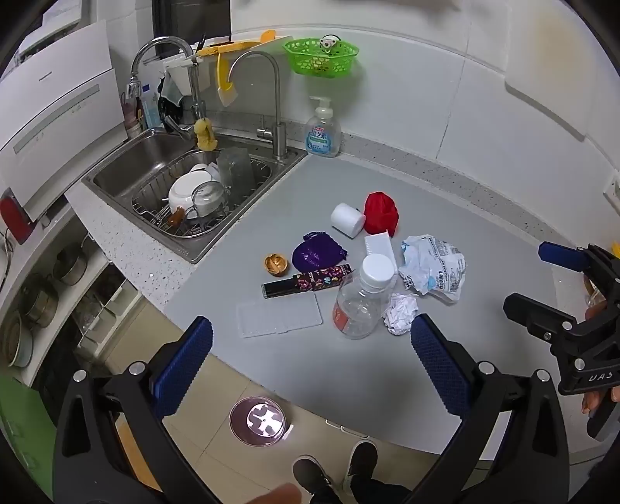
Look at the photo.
Between the round bin at pixel 258,421 and the dark patterned box at pixel 308,280, which is further from where the shot was taken? the round bin
Of the green basket at pixel 322,56 and the soap bottle at pixel 322,132, which has the smaller depth? The closer one is the green basket.
Say how much deeper the steel sink at pixel 155,163 sits than the gold foil cup at pixel 276,264. About 44.5 centimeters.
Which is the more faraway one, the spot at pixel 233,187 or the spot at pixel 387,199? It would be the spot at pixel 233,187.
